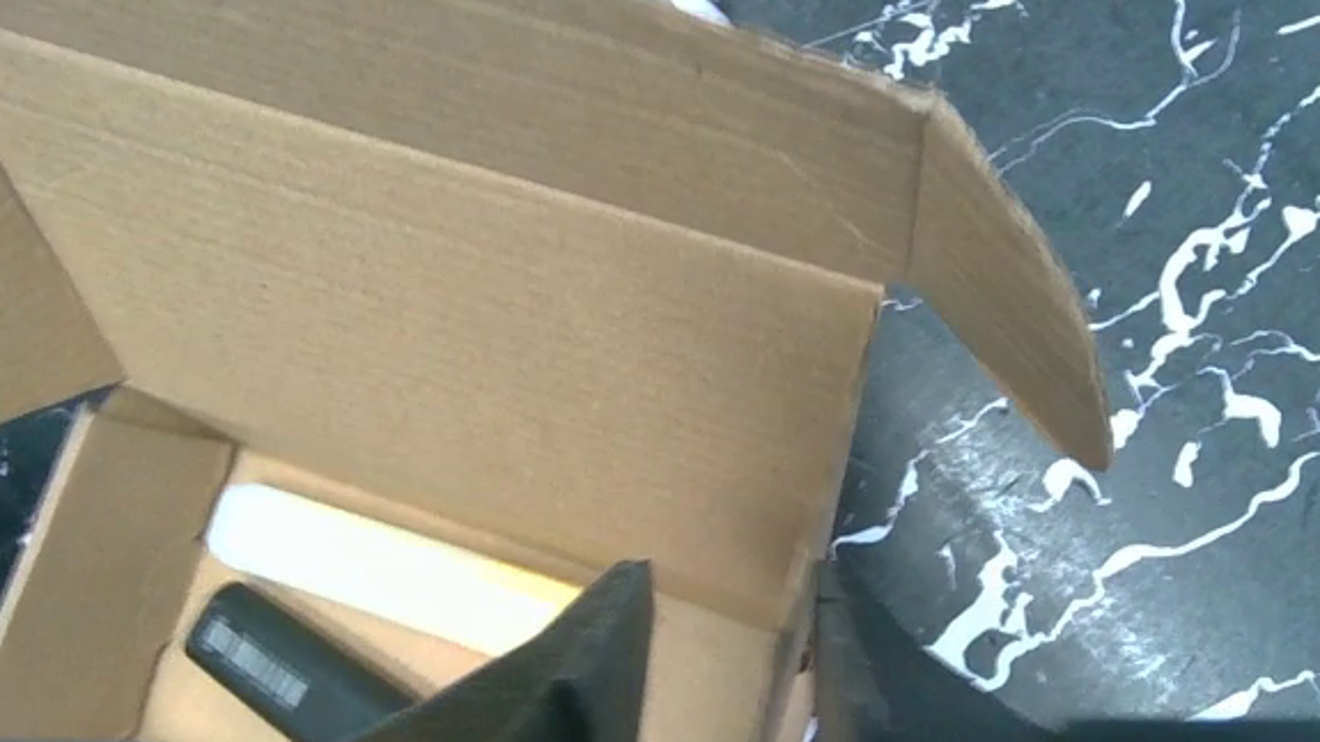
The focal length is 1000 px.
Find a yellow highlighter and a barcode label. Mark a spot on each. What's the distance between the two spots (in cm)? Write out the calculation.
Yellow highlighter: at (285, 540), depth ≈ 25.9 cm
Barcode label: at (258, 667), depth ≈ 25.0 cm
Difference in the image plane ≈ 3.1 cm
Depth difference = 25.9 − 25.0 = 0.9 cm
Distance = √(difference in the image plane² + depth difference²) = √(3.1² + 0.9²) = 3.2 cm
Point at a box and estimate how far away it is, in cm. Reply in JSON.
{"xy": [292, 168], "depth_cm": 16.5}
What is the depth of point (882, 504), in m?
0.258
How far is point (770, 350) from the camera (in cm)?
16.4
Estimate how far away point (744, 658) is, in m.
0.253
